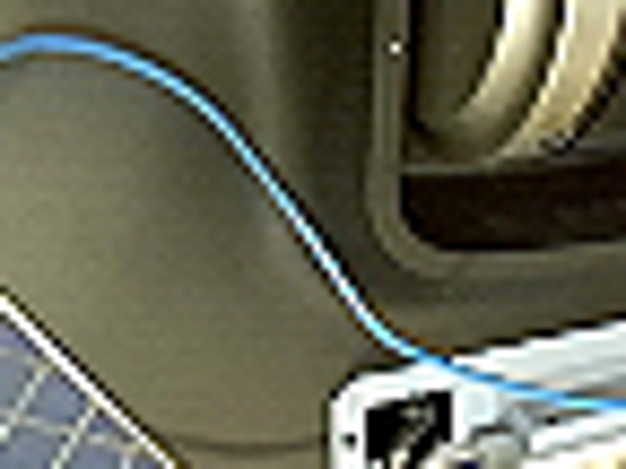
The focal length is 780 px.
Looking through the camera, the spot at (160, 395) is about 283 mm away.
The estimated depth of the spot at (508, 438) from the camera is 315 mm.
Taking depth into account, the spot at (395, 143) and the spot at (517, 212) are 84 mm apart.
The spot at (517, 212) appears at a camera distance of 303 mm.
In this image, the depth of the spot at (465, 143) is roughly 223 mm.
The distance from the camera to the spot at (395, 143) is 244 mm.
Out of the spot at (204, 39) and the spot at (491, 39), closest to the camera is the spot at (491, 39).
